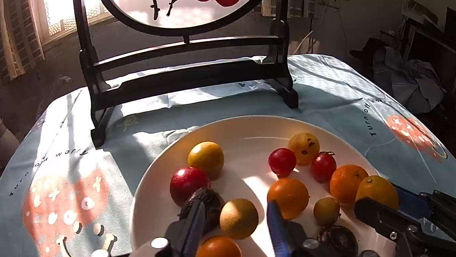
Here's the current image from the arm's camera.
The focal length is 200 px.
(1) Does the red tomato at x=283, y=161 fit in 10 millimeters of space side to side? Answer yes or no.
Solution: no
(2) Compare the red tomato at x=283, y=161 with the dark wrinkled fruit at x=213, y=202: which one is closer to the camera?
Solution: The dark wrinkled fruit.
(3) What's the camera's distance to the cloth at x=398, y=147? Use mm. A rough figure will do.
Solution: Maybe 256 millimeters.
